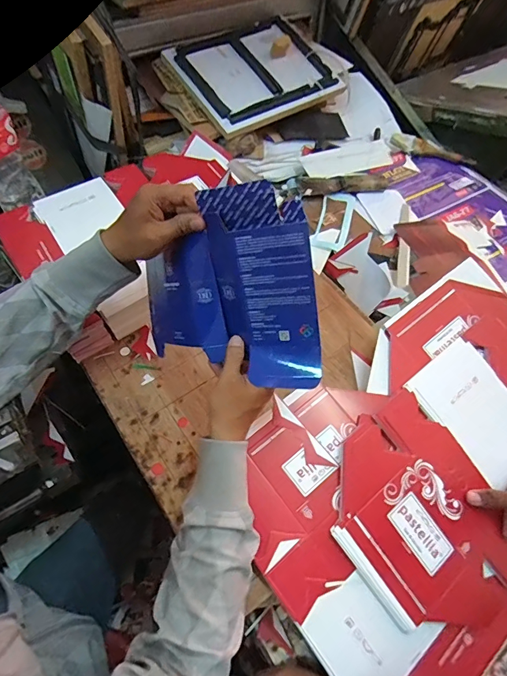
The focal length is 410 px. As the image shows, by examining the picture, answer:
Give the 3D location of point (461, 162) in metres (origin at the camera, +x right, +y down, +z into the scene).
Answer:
(0.482, -0.408, 0.946)

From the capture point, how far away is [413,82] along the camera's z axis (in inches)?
49.01

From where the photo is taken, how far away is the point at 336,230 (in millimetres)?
796

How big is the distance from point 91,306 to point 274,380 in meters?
0.236

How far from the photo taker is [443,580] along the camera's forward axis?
1.639 ft

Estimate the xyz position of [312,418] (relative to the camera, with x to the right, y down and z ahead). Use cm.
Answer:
(7.9, 10.7, 54.4)

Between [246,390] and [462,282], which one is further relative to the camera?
[462,282]

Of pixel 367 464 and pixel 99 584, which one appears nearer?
pixel 367 464

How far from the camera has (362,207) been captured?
84.6 centimetres

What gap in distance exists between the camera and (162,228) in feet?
1.443

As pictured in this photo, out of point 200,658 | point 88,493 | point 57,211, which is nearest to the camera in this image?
point 200,658

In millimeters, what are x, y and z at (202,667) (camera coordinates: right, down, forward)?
(-48, 310, 384)

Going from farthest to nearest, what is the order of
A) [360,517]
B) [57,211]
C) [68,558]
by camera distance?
[68,558] → [57,211] → [360,517]

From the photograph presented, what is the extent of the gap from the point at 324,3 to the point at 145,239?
102.3cm

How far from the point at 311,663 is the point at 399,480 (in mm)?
236

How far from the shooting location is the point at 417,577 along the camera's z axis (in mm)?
492

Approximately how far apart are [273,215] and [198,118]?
58.8 centimetres

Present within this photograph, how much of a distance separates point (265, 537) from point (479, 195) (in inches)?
33.13

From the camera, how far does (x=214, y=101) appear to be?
2.866 ft

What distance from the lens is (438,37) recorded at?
1.362 m

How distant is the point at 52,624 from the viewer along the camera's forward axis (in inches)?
20.93

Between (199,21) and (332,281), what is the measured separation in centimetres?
67.8

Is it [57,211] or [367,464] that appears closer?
[367,464]
